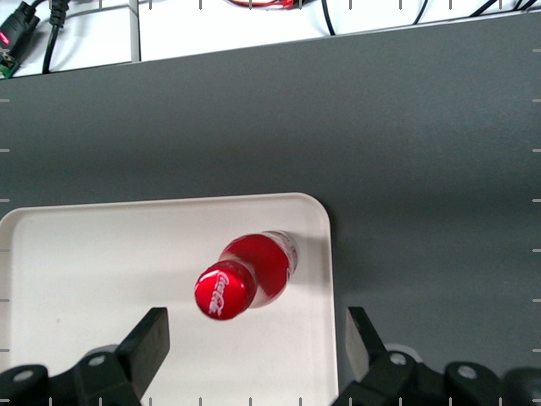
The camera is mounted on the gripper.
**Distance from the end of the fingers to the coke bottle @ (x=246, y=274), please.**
Roughly 0.8 inches

